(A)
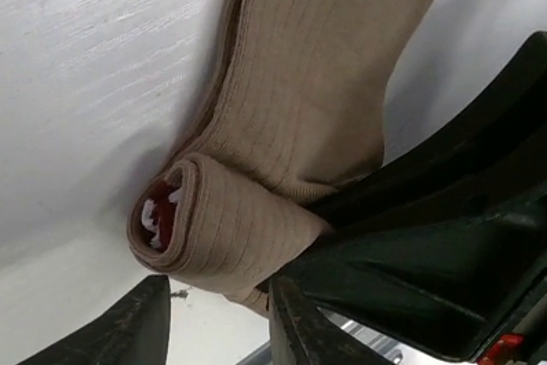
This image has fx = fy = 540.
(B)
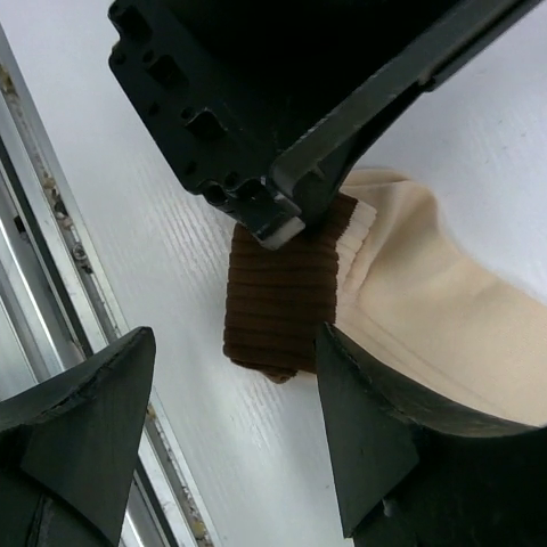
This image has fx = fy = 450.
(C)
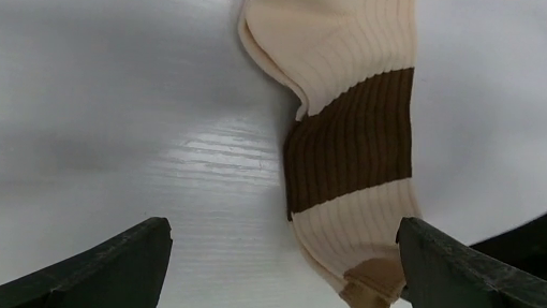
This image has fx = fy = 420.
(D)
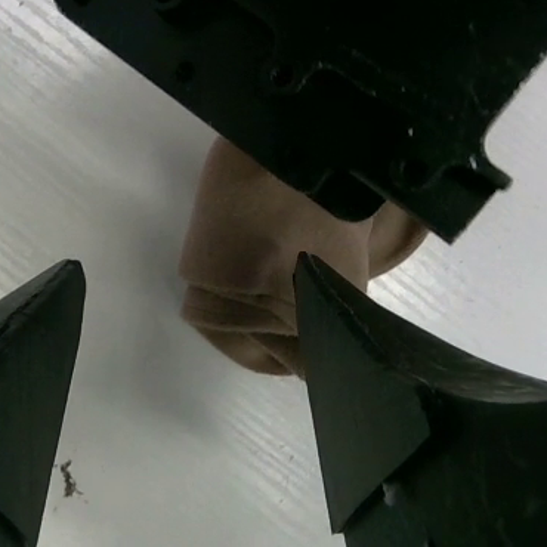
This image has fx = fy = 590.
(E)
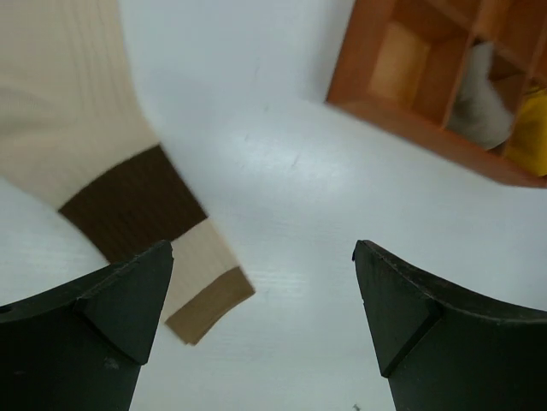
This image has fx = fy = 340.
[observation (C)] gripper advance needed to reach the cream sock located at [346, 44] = 9 centimeters.
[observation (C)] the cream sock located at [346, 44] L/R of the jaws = Right.
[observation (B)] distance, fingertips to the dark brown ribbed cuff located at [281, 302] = 4 centimeters.
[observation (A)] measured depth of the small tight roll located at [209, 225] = 16 centimeters.
